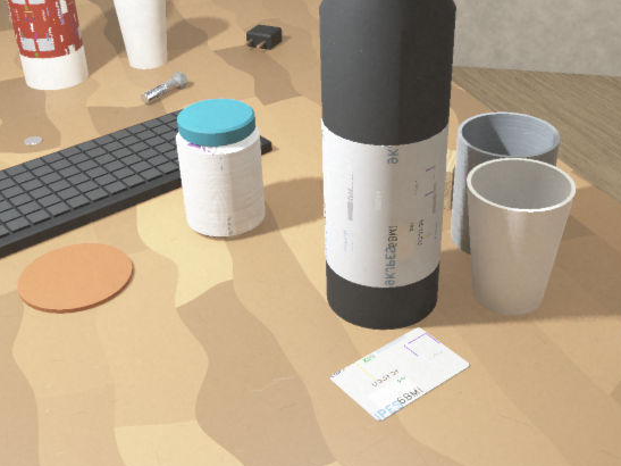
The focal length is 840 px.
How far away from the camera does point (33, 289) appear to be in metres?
0.677

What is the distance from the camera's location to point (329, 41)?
525 mm

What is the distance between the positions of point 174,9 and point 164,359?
78.8 centimetres

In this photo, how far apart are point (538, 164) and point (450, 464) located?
240 mm

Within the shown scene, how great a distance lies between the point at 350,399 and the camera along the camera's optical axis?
56.7 cm

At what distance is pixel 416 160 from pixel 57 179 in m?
0.399

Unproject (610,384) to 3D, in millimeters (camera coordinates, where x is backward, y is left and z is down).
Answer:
(-571, -206, 104)

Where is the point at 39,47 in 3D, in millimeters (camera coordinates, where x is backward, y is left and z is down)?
(-991, 320, -219)

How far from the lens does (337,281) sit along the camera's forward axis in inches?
24.55

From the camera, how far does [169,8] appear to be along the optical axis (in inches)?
49.83

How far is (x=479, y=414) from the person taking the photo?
55.2cm

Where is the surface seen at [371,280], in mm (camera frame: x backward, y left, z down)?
(-602, -44, 34)

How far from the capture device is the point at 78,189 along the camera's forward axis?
0.784 metres

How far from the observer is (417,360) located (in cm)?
59.6

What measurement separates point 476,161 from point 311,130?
0.290 metres

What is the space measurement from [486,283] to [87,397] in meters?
0.299

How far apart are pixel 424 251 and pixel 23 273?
0.334 meters

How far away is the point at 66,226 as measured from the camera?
748 mm
